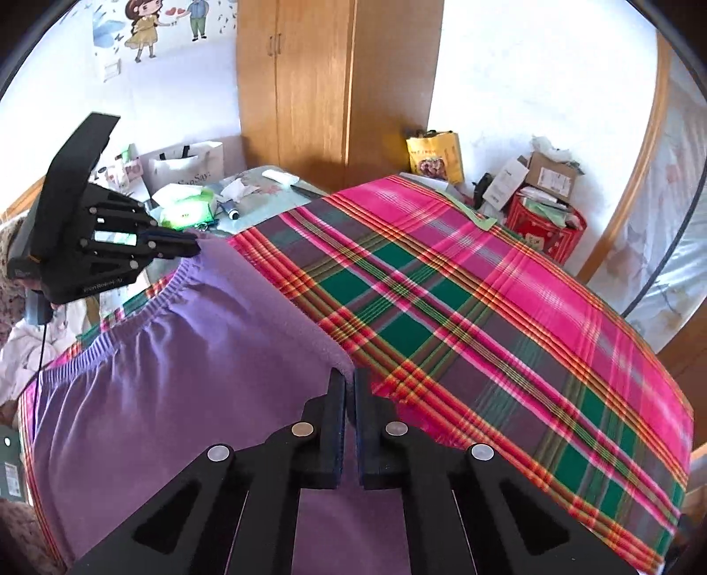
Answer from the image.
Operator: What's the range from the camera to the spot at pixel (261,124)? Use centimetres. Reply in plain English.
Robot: 106.1 cm or so.
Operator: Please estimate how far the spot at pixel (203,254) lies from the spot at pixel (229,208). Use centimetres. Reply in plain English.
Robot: I'd say 42.9 cm.
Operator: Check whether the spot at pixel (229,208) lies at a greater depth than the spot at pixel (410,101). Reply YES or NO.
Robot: NO
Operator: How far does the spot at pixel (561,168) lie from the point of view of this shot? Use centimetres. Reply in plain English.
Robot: The spot at pixel (561,168) sits about 68.1 cm away.
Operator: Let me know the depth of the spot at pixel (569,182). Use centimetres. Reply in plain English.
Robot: The depth is 68.7 cm.
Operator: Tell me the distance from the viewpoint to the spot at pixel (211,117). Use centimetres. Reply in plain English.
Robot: Maybe 105.4 cm.
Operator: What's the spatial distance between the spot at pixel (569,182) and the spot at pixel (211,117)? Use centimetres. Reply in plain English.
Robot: ~167.8 cm
